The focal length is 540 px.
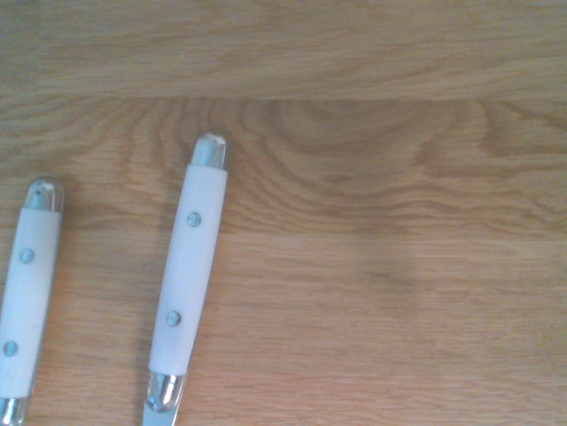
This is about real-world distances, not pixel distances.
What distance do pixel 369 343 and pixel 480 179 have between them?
0.074 metres

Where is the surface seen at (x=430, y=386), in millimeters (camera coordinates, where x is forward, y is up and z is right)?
(199, -66, 53)

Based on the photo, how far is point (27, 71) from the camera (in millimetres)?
206

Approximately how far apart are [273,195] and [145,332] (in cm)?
7.0

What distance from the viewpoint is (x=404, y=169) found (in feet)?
0.666

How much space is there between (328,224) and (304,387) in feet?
0.199

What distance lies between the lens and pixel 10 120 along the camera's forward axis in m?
0.205

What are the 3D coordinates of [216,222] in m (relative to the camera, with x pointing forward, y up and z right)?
(0.193, -0.005, -0.024)

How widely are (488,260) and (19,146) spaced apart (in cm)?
18.1

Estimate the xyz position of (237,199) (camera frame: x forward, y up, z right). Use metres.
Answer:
(0.203, 0.003, -0.018)

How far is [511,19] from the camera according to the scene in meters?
0.205

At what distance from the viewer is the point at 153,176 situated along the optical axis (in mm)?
204

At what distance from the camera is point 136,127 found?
0.671 ft

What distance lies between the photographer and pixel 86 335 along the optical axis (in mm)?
202

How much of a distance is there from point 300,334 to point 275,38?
11.2 cm

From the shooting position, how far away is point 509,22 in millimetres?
205

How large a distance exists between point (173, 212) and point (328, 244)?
6.0 cm

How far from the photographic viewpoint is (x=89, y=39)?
8.12 inches
